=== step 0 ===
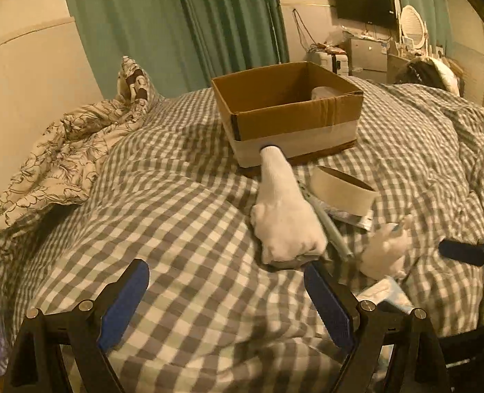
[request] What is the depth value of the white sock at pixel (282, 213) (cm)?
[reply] The white sock at pixel (282, 213) sits about 20.3 centimeters away.
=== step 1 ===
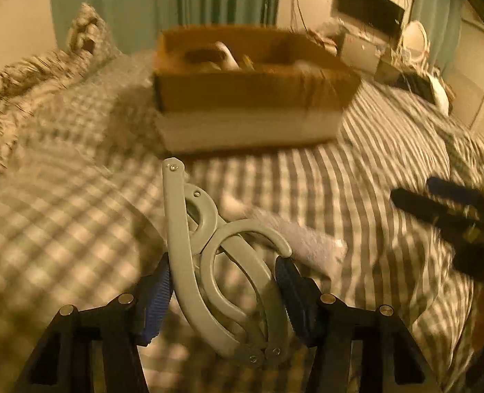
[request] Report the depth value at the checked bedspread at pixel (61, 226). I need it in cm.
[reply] Estimated at 9.3 centimeters.
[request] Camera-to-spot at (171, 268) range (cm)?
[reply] Its depth is about 9.3 centimeters.
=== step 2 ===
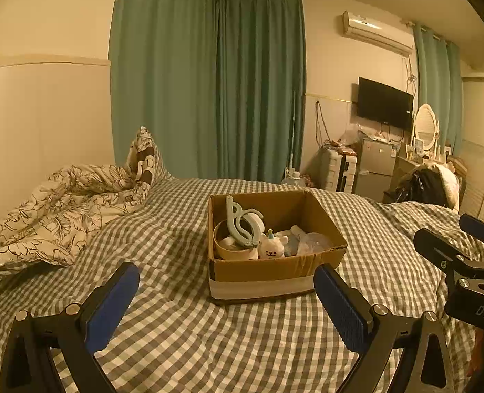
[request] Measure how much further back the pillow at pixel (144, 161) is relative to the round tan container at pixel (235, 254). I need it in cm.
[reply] Something like 22.4 centimeters.
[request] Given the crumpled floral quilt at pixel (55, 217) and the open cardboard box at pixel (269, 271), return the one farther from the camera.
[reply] The crumpled floral quilt is farther.
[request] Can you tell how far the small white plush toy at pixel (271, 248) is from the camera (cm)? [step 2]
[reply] 37.7 centimeters.
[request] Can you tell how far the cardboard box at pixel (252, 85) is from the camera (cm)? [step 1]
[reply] Roughly 16.2 centimeters from the viewpoint.
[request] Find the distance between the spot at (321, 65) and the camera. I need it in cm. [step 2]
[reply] I'd say 183.6 centimeters.
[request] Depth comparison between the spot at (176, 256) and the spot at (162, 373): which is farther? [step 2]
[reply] The spot at (176, 256) is further away.
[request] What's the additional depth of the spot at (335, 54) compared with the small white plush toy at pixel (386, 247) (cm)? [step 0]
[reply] The spot at (335, 54) is 124.3 centimeters farther back.
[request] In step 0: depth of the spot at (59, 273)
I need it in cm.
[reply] The spot at (59, 273) sits about 10.5 centimeters away.
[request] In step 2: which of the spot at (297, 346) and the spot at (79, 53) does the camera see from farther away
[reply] The spot at (79, 53) is further away.
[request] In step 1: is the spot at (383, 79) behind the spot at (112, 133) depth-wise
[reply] Yes
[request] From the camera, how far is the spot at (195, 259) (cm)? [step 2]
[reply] Close to 39.6 centimeters.
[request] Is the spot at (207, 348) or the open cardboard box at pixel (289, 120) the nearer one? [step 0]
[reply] The spot at (207, 348), by the look of it.
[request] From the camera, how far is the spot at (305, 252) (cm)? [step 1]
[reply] The camera is 16.8 centimeters from the spot at (305, 252).
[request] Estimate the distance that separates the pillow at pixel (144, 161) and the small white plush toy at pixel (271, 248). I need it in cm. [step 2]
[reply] About 43.2 centimeters.
